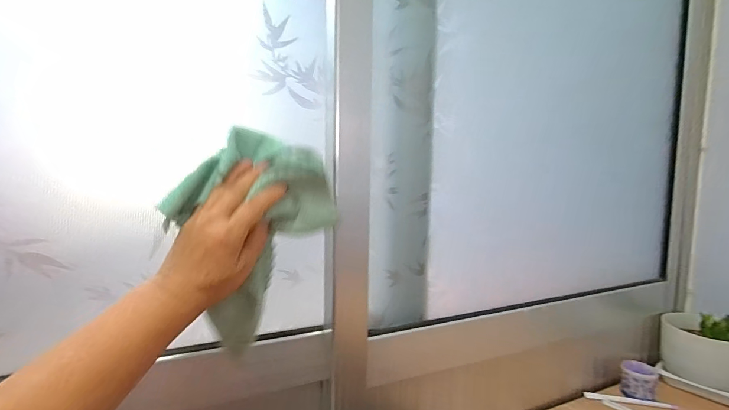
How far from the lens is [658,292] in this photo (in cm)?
71.5

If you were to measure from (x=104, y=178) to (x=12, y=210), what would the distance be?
85 mm

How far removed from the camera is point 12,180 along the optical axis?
343mm

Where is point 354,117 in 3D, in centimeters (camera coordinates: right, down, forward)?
(-1.2, -10.6, 43.6)

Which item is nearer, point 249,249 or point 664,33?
point 249,249

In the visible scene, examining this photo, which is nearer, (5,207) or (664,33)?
(5,207)

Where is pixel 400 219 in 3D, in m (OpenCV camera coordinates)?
(0.047, 0.019, 0.471)

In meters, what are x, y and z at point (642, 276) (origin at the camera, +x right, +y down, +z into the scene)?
(0.567, 0.145, 0.736)

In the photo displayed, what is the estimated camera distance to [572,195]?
2.809 ft

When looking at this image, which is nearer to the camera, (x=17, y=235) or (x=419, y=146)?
(x=17, y=235)

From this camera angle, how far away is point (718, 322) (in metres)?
0.645

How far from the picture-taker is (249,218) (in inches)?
13.62

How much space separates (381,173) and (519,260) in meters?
0.659

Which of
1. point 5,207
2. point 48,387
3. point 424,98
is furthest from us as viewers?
point 424,98

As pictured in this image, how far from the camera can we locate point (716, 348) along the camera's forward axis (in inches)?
24.90

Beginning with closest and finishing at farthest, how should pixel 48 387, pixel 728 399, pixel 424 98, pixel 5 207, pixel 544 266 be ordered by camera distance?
pixel 48 387
pixel 5 207
pixel 424 98
pixel 728 399
pixel 544 266

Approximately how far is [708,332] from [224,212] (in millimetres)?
858

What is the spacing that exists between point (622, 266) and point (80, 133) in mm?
949

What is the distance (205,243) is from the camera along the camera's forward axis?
0.327 metres

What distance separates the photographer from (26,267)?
34.5cm

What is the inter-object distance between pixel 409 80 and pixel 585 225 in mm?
617

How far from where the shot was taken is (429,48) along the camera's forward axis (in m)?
0.462

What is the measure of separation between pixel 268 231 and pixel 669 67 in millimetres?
829
